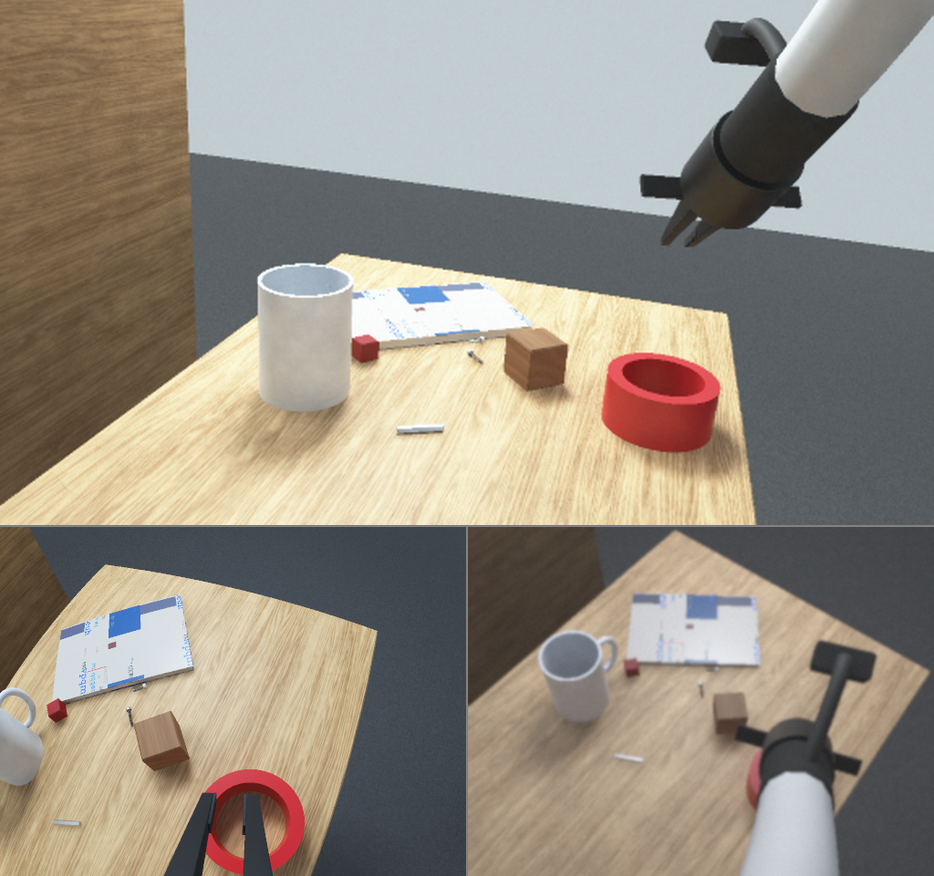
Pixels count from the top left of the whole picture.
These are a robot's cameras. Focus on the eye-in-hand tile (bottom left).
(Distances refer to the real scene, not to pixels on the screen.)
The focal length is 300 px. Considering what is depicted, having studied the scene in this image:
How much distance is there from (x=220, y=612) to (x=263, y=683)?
0.143 metres

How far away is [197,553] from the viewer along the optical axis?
2.032m

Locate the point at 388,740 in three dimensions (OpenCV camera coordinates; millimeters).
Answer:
(733, 188, 1297)

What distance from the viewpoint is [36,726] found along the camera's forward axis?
1.255 feet

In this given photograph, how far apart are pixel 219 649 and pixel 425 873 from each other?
1.326 meters

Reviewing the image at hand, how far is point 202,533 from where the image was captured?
216.7 centimetres

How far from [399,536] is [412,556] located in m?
0.309

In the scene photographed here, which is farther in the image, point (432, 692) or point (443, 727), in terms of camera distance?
point (432, 692)

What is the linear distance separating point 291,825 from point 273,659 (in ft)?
0.736

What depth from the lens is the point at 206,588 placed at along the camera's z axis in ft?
1.578

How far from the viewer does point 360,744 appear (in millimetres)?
1301

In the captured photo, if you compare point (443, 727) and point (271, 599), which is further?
point (443, 727)

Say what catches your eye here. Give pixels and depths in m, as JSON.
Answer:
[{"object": "bolt", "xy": [129, 716], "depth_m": 0.374}, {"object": "block", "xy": [161, 741], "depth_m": 0.312}, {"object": "mug", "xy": [1, 739], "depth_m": 0.281}, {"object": "book", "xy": [122, 650], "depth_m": 0.418}, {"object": "cube", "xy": [57, 710], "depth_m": 0.368}]

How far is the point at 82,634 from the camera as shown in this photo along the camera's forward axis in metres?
0.442

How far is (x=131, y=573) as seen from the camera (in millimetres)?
521

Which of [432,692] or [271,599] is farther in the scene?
[432,692]

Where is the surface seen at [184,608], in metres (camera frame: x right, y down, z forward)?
(-0.078, -0.147, 0.462)

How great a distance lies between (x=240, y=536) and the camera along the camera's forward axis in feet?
6.928
